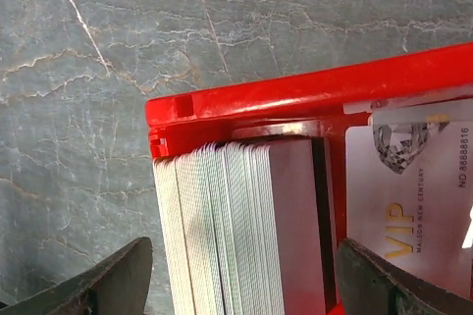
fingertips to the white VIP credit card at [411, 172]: 3.3 in.
